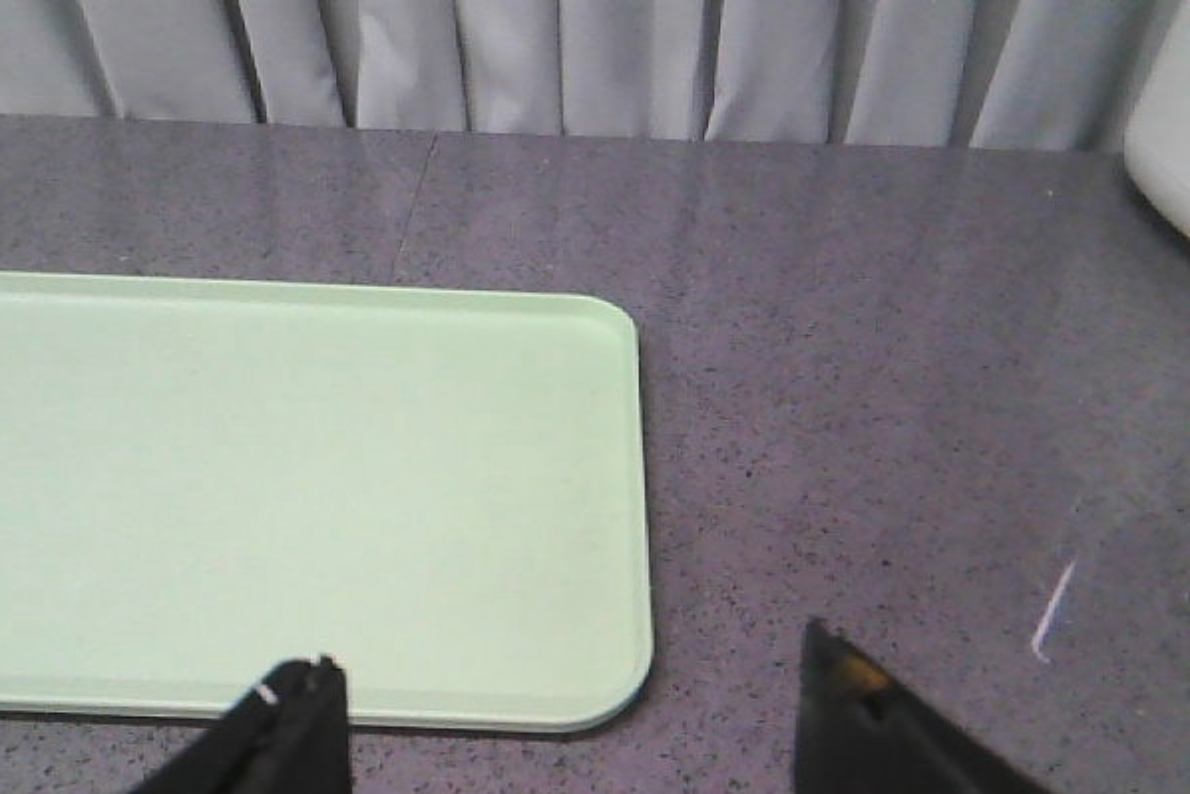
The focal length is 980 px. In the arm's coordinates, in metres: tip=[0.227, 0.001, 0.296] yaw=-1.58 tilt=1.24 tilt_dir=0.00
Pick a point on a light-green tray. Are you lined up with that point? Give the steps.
Light-green tray: pixel (188, 482)
Where the gripper would land, going straight down: below the image
Offset right in the image ≈ -0.160 m
Offset up in the image ≈ 0.244 m
Image right, in the arm's axes = (cos(yaw), sin(yaw)) = (cos(-1.58), sin(-1.58)) = (-0.009, -1.000)
Image up, in the arm's axes = (-sin(yaw), cos(yaw)) = (1.000, -0.009)
Move = offset right * image right + offset up * image up = -0.160 * (-0.009, -1.000) + 0.244 * (1.000, -0.009) = (0.245, 0.158) m
New position = tip + move = (0.227, 0.001) + (0.245, 0.158) = (0.472, 0.159) m
Distance to move = sqrt(0.245^2 + 0.158^2) = 0.292 m
Lined up (within 0.02 m)? 0.292 >= 0.02, so no
